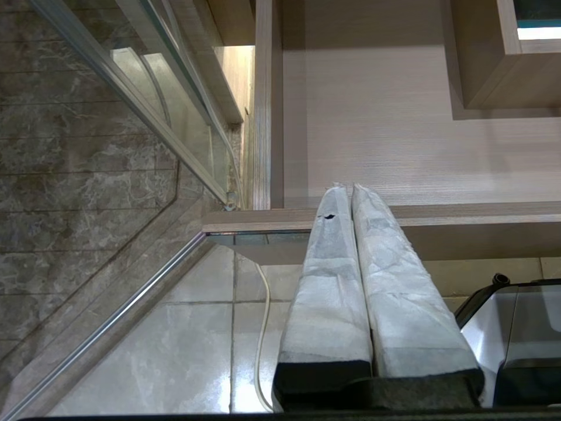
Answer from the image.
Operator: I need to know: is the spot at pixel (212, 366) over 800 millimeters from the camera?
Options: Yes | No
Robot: No
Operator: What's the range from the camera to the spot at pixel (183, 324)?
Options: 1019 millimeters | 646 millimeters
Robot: 646 millimeters
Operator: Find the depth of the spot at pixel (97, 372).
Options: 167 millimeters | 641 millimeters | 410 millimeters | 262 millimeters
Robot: 641 millimeters
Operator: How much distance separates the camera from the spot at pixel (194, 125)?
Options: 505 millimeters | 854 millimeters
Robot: 505 millimeters
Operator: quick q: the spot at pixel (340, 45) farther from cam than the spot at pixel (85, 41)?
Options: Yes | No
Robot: Yes
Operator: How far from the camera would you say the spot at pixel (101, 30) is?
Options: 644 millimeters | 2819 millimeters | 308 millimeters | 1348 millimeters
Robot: 308 millimeters
